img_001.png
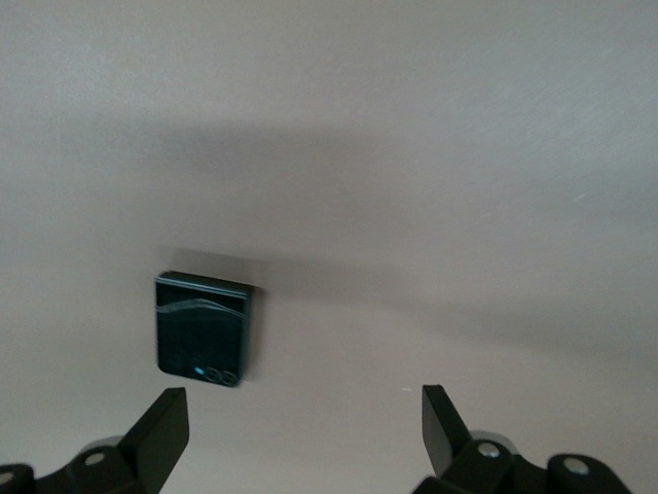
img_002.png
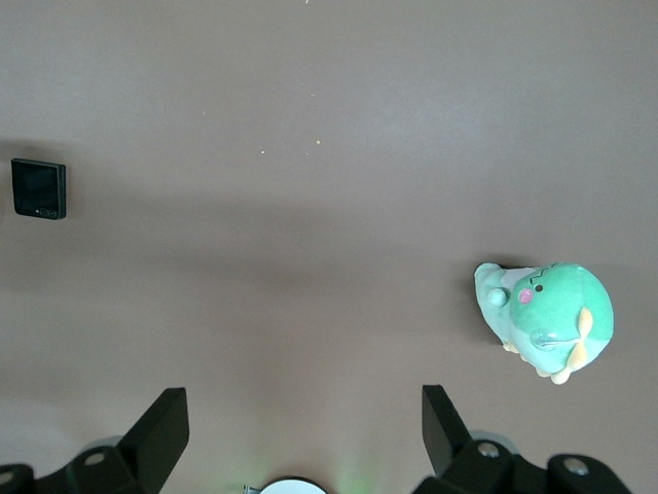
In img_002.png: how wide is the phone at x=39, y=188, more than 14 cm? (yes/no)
no
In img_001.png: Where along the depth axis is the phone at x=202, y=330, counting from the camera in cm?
I'd estimate 29.8 cm.
